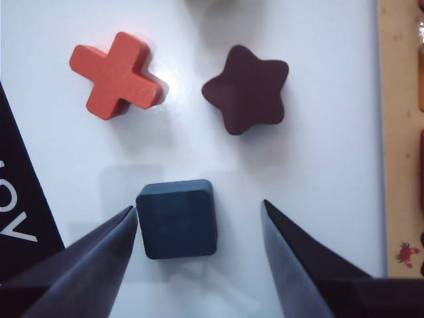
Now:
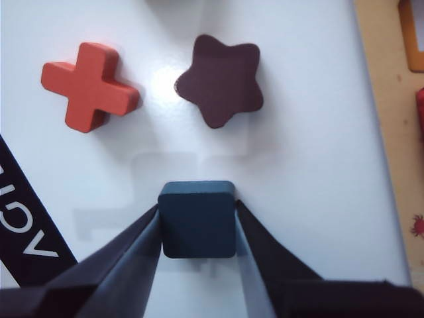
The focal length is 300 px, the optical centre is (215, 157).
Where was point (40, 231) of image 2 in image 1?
[23, 213]
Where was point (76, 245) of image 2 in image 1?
[67, 231]
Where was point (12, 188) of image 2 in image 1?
[2, 164]
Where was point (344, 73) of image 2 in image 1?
[359, 103]
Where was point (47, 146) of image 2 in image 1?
[57, 127]
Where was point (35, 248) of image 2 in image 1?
[13, 229]
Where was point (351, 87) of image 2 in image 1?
[363, 117]
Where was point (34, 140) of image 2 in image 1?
[45, 119]
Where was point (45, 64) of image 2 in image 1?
[77, 46]
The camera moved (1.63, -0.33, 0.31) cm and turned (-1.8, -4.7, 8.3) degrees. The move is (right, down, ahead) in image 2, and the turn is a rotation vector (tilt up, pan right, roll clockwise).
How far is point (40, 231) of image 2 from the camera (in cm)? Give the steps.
In image 1: (23, 213)
Lens distortion: small
Corrected for the turn = (23, 213) rotated by (1.8, 4.7, -8.3) degrees = (66, 225)
Disparity in x = 66 − 40 = 26 px
Pixels from centre = 66 − 215 = -149 px
Depth = (focal length × move right − pixels from centre × move ahead) / disparity = (300 × 1.63 − (-149) × 0.31) / 26 = (489 − (-46.19)) / 26 = 535.19 / 26 = 20.6 cm
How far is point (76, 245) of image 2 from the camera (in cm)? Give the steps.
In image 1: (67, 231)
Lens distortion: small
Corrected for the turn = (67, 231) rotated by (1.8, 4.7, -8.3) degrees = (108, 237)
Disparity in x = 108 − 76 = 32 px
Pixels from centre = 108 − 215 = -107 px
Depth = (focal length × move right − pixels from centre × move ahead) / disparity = (300 × 1.63 − (-107) × 0.31) / 32 = (489 − (-33.17)) / 32 = 522.17 / 32 = 16.3 cm
